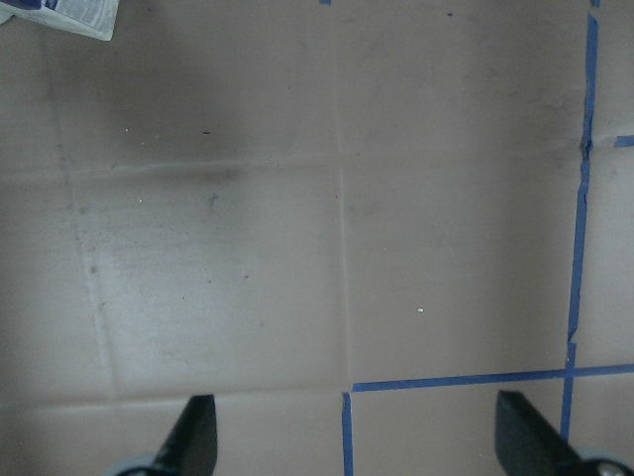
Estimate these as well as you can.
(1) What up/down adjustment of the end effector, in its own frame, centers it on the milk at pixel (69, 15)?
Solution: Move the gripper 20.1 cm up.
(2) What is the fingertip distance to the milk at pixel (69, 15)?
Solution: About 34.4 cm straight-line.
